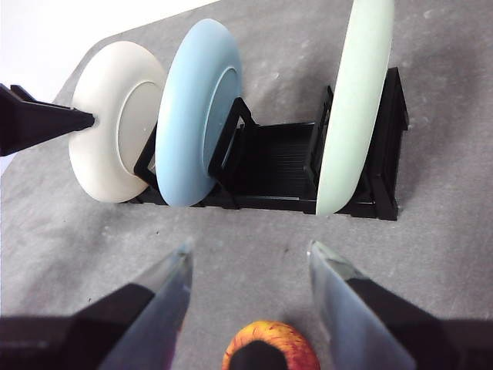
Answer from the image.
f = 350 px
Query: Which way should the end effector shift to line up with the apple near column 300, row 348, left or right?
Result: right
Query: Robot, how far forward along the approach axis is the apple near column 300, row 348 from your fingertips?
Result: 8.4 centimetres
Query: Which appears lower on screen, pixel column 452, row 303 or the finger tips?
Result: pixel column 452, row 303
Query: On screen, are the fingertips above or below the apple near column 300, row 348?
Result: above
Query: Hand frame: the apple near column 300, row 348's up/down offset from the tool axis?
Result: down 13.8 centimetres
